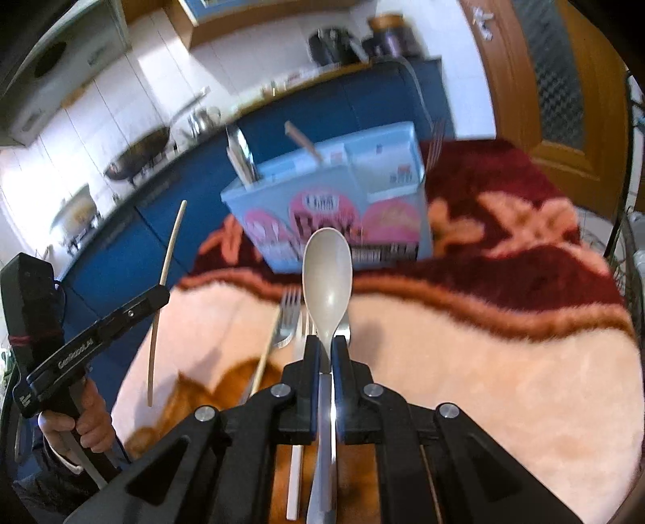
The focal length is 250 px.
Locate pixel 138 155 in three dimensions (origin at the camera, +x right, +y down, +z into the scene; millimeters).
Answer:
(-646, -433, 600)

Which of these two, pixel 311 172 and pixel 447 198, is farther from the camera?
pixel 447 198

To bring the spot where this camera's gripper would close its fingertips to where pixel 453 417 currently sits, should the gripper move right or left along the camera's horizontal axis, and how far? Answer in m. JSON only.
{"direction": "right", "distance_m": 0.041}

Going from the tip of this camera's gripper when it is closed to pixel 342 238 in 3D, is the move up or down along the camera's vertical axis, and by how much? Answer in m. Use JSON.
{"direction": "up", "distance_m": 0.062}

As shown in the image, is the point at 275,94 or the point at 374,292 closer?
the point at 374,292

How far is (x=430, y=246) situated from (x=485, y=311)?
8.3 centimetres

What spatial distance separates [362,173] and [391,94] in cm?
101.3

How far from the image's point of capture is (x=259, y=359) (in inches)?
8.09

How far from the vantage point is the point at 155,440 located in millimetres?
177

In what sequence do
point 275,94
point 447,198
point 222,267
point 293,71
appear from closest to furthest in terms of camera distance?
1. point 447,198
2. point 222,267
3. point 275,94
4. point 293,71

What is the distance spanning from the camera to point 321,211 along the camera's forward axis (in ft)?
0.66

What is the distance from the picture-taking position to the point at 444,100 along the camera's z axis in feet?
3.40

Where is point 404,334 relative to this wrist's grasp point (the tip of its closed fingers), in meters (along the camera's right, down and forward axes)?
(0.058, 0.003, 0.040)

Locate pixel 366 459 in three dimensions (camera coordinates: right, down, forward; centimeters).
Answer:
(2.6, 10.8, 11.8)

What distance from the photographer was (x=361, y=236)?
210mm

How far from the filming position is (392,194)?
17.4 cm

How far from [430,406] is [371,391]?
77 mm

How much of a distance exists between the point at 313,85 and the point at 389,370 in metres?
0.93

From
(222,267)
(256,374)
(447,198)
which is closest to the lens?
(256,374)

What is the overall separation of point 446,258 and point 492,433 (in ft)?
0.49

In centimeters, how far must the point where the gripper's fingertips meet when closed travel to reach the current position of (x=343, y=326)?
1.7

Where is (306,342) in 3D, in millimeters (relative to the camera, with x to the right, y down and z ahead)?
(-8, 31, 122)

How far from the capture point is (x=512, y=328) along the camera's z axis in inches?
5.21

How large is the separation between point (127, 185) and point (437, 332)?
1311mm

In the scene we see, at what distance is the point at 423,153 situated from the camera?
0.36 m

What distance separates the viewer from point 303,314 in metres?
0.22

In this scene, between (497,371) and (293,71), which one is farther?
(293,71)
